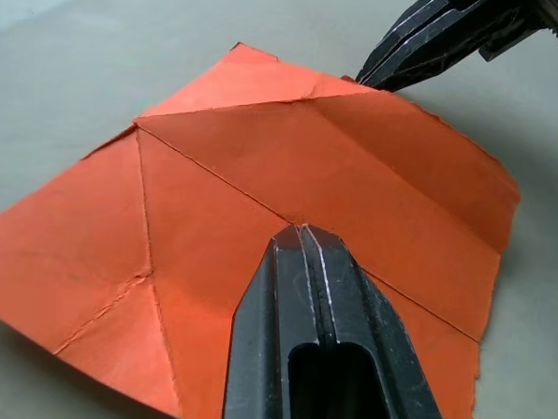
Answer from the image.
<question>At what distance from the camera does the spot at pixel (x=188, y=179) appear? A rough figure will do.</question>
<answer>4 inches</answer>
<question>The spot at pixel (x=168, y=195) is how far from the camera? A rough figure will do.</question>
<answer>4 inches</answer>
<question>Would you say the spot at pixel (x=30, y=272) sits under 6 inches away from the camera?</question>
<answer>Yep</answer>
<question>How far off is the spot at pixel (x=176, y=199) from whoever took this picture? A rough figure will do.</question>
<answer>4 inches</answer>
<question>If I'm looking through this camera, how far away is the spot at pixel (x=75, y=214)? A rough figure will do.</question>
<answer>4 inches</answer>
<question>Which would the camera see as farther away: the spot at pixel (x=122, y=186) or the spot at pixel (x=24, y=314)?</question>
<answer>The spot at pixel (x=122, y=186)</answer>
